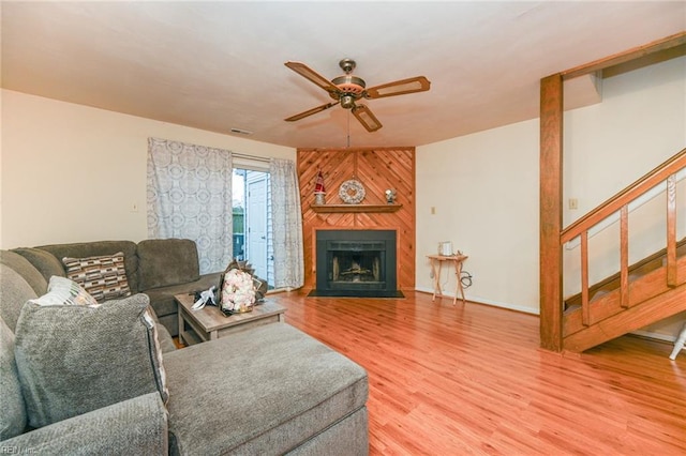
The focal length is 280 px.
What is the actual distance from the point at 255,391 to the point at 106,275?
7.92 ft

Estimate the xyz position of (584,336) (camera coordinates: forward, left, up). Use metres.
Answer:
(2.36, -2.02, -0.91)

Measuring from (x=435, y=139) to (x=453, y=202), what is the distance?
1007 mm

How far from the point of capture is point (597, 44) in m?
2.01

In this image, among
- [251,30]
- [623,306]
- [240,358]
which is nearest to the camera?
[240,358]

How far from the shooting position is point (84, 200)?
303 centimetres

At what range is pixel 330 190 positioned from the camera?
4.85 m

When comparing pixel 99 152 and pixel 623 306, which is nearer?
pixel 623 306

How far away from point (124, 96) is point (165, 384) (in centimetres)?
297

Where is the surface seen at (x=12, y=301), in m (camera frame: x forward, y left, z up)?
(1.22, 1.44, -0.32)

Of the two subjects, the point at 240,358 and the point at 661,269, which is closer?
the point at 240,358

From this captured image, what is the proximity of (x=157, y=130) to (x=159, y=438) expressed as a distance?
145 inches

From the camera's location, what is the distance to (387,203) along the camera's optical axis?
452cm

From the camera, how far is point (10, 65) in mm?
2207

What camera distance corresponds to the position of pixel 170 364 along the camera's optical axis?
1339 millimetres

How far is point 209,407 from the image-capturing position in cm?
101

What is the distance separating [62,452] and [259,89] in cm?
267

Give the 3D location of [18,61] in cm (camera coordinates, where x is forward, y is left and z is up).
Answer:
(215, 248, 127)

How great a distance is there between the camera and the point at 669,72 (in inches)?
103

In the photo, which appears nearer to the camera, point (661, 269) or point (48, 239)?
point (661, 269)

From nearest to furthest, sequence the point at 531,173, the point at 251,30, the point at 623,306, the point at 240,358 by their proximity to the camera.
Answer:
the point at 240,358, the point at 251,30, the point at 623,306, the point at 531,173

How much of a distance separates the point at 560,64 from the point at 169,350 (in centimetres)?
350

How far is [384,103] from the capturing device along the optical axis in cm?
294
